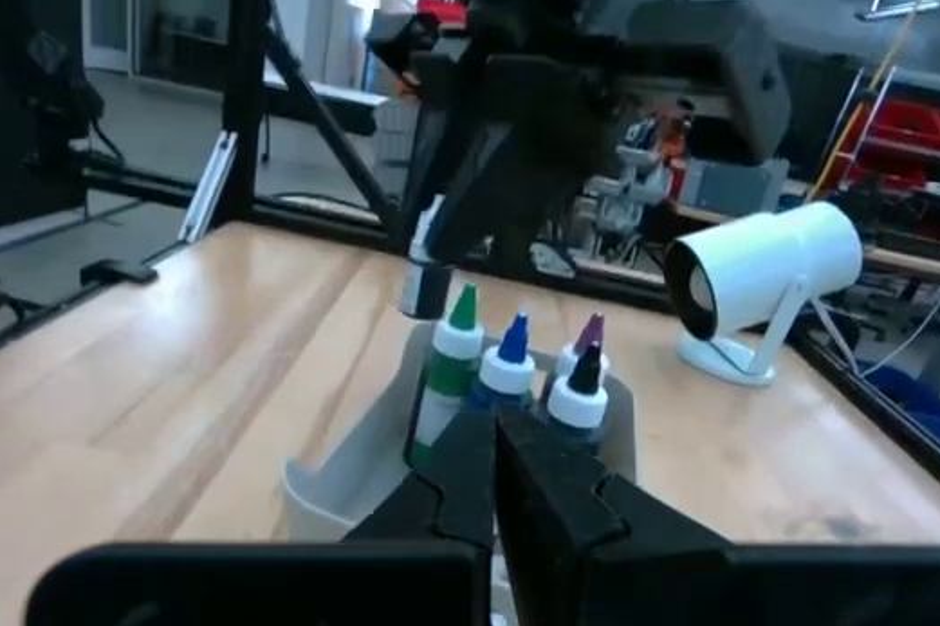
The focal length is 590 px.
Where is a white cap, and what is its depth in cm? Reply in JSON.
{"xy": [578, 410], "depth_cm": 28.2}
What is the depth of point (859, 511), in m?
0.419
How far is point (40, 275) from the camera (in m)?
2.334
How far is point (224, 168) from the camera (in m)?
0.690
